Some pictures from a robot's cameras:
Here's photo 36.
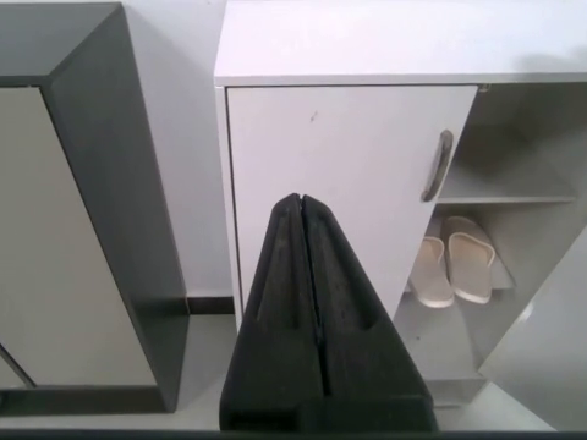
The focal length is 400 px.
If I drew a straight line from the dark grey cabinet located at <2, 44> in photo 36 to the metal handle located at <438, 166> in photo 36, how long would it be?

around 50.0cm

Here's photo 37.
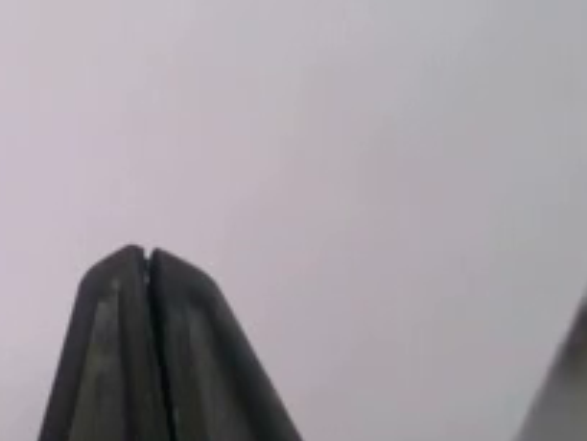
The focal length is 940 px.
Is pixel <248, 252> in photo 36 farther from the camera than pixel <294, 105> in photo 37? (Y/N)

Y

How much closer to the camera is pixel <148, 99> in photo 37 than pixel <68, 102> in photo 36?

9.3cm

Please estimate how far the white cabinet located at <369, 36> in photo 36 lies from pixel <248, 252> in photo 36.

around 30.3cm

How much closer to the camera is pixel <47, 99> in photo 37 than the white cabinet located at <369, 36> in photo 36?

17.8cm

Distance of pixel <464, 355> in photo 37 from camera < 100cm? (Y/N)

Y

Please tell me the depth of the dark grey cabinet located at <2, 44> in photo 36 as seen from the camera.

around 42.2cm

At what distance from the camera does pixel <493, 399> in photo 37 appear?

around 43.8cm

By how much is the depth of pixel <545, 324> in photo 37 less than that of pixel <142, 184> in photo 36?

24.4cm

